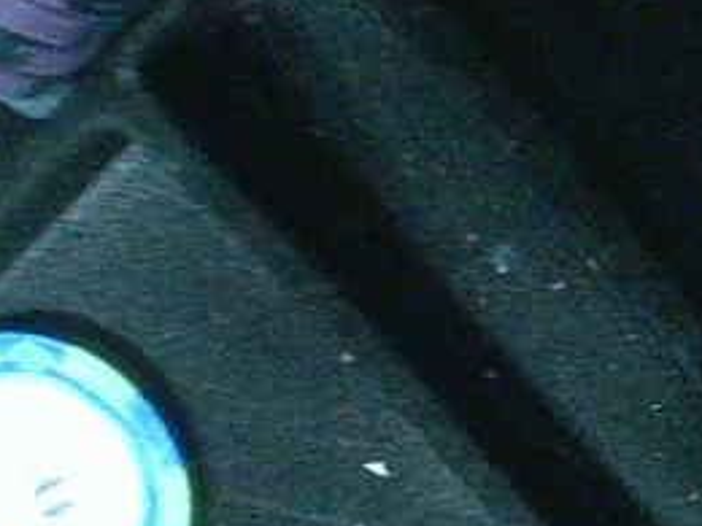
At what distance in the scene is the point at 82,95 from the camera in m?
0.104

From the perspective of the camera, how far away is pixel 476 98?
0.105 meters

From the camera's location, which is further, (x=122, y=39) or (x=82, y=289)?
(x=82, y=289)

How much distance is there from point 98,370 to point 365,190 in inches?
1.58

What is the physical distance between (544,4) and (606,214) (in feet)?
0.069

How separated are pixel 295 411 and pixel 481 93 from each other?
44mm

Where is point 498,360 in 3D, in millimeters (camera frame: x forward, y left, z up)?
(116, -16, -11)

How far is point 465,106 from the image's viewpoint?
10.6 centimetres

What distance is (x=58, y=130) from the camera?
0.351ft

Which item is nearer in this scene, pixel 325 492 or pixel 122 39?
pixel 122 39

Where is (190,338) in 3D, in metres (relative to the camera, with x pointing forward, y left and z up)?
(0.124, 0.019, -0.009)

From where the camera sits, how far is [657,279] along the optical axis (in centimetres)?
10.7

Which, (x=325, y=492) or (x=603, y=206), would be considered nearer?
(x=603, y=206)

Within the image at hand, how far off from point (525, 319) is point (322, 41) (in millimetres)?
36

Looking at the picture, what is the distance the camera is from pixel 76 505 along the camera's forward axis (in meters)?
0.133

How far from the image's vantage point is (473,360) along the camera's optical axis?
11.6 centimetres

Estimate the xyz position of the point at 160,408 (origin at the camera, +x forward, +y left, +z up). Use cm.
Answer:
(12.7, 2.3, -1.8)

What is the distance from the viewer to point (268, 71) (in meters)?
0.109

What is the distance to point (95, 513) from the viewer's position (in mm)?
133

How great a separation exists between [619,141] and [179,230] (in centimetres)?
4.8
